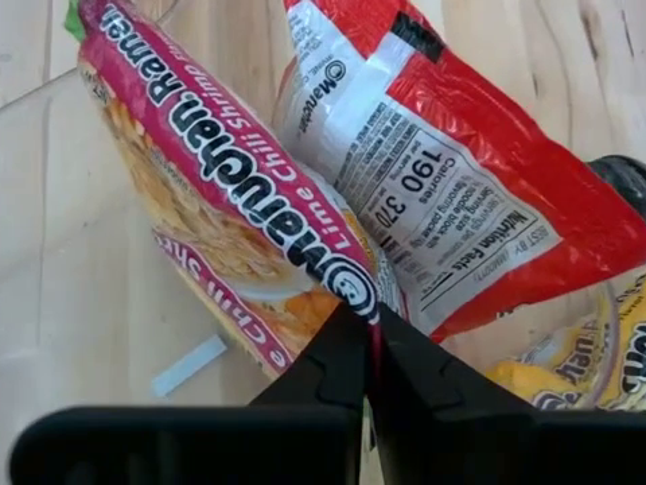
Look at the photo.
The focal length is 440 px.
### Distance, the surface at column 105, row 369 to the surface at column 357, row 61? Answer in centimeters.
about 18.4 cm

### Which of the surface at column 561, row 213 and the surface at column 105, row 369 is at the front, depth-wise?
the surface at column 561, row 213

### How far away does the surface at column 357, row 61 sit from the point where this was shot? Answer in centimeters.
about 10.6 cm

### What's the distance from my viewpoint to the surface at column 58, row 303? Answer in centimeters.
about 21.4 cm

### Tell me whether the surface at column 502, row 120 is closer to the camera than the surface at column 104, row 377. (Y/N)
Y

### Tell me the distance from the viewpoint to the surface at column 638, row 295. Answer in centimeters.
about 18.1 cm

